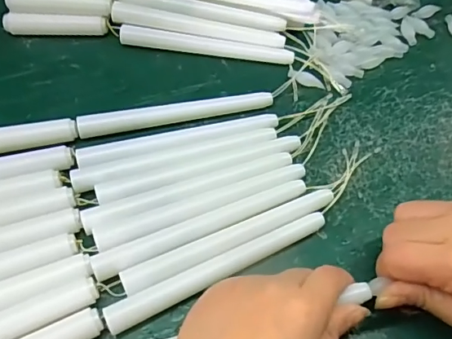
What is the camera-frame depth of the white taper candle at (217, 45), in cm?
39.9
